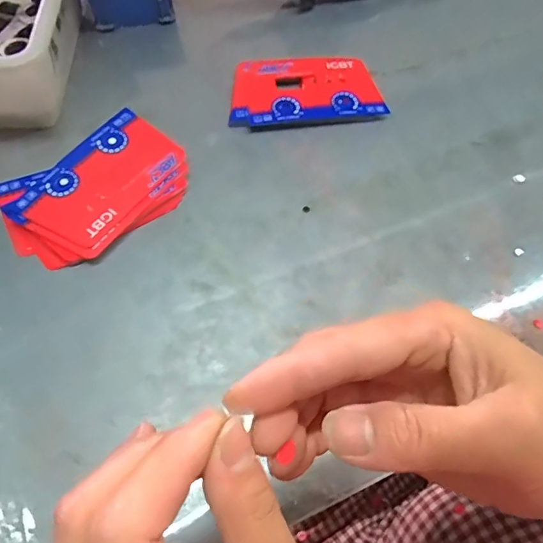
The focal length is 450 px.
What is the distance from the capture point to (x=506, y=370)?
0.156m

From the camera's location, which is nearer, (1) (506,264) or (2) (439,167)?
(1) (506,264)

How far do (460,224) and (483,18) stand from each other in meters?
0.360

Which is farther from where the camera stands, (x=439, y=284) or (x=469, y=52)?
(x=469, y=52)

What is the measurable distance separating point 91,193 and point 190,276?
11.7 cm

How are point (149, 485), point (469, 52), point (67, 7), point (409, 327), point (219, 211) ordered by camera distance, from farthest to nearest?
1. point (469, 52)
2. point (67, 7)
3. point (219, 211)
4. point (409, 327)
5. point (149, 485)

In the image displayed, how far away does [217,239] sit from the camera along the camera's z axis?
394 mm

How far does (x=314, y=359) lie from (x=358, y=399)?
0.045 m

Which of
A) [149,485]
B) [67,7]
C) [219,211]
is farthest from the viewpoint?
[67,7]

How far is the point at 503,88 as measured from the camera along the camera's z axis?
52.1cm

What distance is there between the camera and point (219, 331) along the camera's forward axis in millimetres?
356

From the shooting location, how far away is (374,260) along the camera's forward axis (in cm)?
38.7

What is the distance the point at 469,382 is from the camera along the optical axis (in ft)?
0.521

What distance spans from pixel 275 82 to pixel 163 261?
23.1 centimetres

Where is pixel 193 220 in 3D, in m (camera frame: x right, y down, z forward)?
(-0.071, -0.046, 0.413)

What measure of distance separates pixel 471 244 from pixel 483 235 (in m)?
0.015

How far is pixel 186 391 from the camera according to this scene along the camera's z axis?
33.7cm

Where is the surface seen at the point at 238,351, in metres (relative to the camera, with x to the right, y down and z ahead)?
(-0.025, 0.061, 0.349)

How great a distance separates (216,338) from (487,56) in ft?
1.626

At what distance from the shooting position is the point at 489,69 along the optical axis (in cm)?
55.2

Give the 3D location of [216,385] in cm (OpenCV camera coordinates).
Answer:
(-4.1, 8.5, 33.8)

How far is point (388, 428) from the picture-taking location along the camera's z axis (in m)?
0.147

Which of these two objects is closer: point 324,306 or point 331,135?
point 324,306
